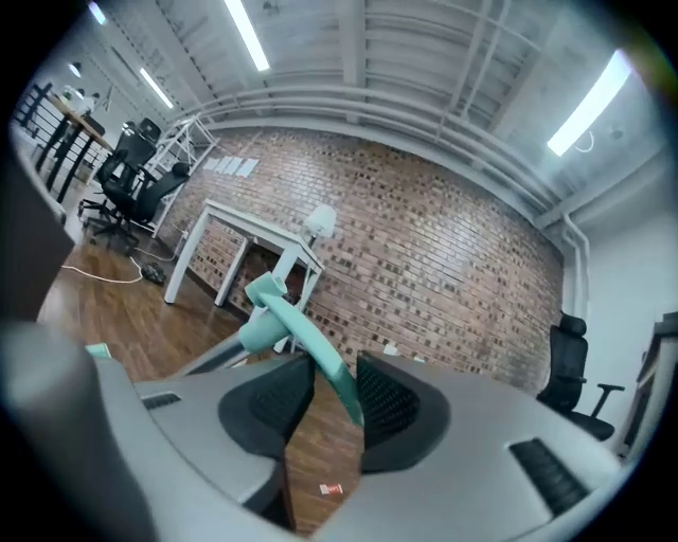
Can you tell how far the surface at 349,267 is from the camera, in feet? Digits only. Answer: 4.0
Verify: the surface at 407,172 has smaller depth from the camera than the surface at 289,252. Answer: Nope.
How far do you reckon the surface at 309,279 is from the surface at 335,281, in feet? Digits only. Answer: 0.6
Now find how far the surface at 349,267 is from the surface at 407,172. (in feet) Digits only. Answer: 3.8
The surface at 478,308 is how far from the camera, in feet? Digits only. Answer: 3.5
Quick one: depth of the surface at 295,162, in feet? Digits only. Answer: 5.0
Say the depth of the surface at 309,279. (in feet) Digits only. Answer: 3.8
